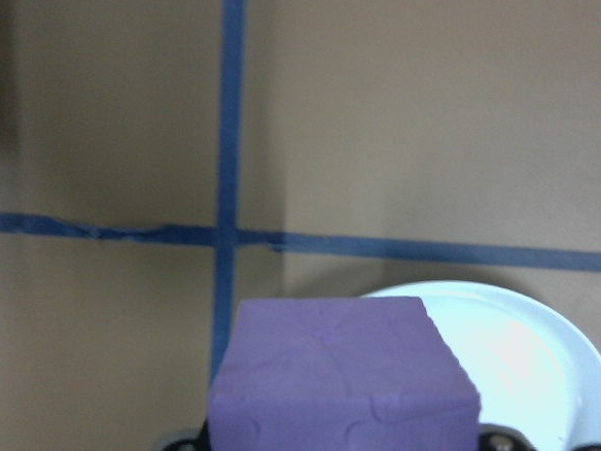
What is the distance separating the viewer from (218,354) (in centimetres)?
25.0

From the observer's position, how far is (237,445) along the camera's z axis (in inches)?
4.36

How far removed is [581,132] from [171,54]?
0.646 feet

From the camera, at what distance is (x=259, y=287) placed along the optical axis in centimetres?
24.4

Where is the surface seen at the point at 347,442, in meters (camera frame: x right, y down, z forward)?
(0.011, 0.052, 0.115)

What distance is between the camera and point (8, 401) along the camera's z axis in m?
0.247

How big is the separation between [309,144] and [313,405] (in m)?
0.140

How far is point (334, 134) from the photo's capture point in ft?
0.743

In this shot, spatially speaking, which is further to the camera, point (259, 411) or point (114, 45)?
point (114, 45)

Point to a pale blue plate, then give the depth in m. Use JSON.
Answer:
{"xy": [523, 354], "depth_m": 0.247}

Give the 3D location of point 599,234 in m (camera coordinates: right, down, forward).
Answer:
(0.149, 0.004, 0.237)

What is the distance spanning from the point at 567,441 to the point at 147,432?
0.226m

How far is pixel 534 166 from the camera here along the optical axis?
0.748 ft

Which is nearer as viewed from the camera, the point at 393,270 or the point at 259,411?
the point at 259,411

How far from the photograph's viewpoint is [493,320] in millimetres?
243

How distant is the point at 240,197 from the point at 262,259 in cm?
3.4

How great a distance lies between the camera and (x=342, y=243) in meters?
0.239

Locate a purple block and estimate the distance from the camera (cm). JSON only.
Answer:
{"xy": [344, 385], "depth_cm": 11.8}
